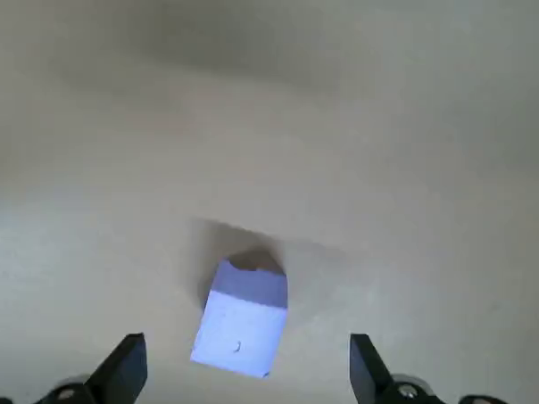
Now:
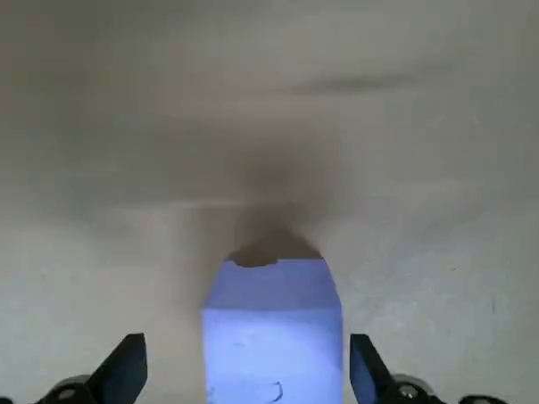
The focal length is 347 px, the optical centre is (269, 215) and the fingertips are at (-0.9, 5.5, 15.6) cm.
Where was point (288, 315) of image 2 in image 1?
[256, 305]
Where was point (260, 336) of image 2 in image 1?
[236, 316]
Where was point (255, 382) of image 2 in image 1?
[227, 337]
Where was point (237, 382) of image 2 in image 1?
[217, 335]
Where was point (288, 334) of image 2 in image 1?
[253, 316]
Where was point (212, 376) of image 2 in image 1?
[202, 329]
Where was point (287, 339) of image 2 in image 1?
[250, 322]
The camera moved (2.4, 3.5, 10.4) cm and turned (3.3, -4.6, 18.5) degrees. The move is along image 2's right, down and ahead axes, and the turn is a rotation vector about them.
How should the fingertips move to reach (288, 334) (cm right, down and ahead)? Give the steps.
In image 1: (253, 316)
Lens distortion: small, but the shift is too small to rely on once the turn is undone
Estimated depth: about 13.6 cm
Right of the camera = (x - centre x) * depth / focal length = (288 - 269) * 13.6 / 347 = 0.7 cm
Down from the camera = (y - centre y) * depth / focal length = (334 - 215) * 13.6 / 347 = 4.7 cm
Offset = (right, down, depth) - fingertips = (0.7, 4.7, 13.6) - (-0.9, 5.5, 15.6) = (1.6, -0.8, -2.0) cm
If I closed now, would that point be between the fingertips? yes
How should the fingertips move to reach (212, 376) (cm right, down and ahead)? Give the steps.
In image 1: (202, 329)
Lens distortion: small
Corrected for the turn = (202, 329) rotated by (-3.3, 4.6, -18.5) degrees = (272, 362)
Shift in x = 272 - 212 = 60 px
Pixels from centre = 272 - 269 = 3 px
Depth = (focal length * move right - pixels from centre * move ahead) / shift = (347 * 2.4 - 3 * 10.4) / 60 = (832.8 - 31.2) / 60 = 801.6 / 60 = 13.4 cm
Right of the camera = (x - centre x) * depth / focal length = (212 - 269) * 13.4 / 347 = -2.2 cm
Down from the camera = (y - centre y) * depth / focal length = (376 - 215) * 13.4 / 347 = 6.2 cm
Offset = (right, down, depth) - fingertips = (-2.2, 6.2, 13.4) - (-0.9, 5.5, 15.6) = (-1.3, 0.7, -2.2) cm
If I closed now, would that point be between the fingertips? yes
